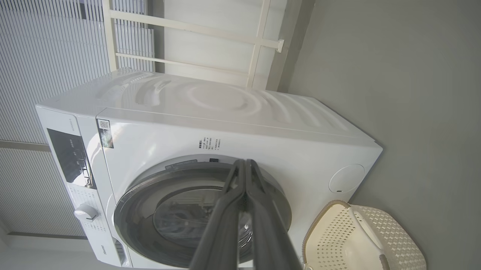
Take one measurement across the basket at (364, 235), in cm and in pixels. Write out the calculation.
Physical size: about 25.3 cm
Edge pixels: (306, 235), (408, 235)
Size in the image = 408 - 306 = 102 px
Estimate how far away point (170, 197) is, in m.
0.468
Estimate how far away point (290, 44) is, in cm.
103.8
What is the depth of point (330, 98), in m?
0.755
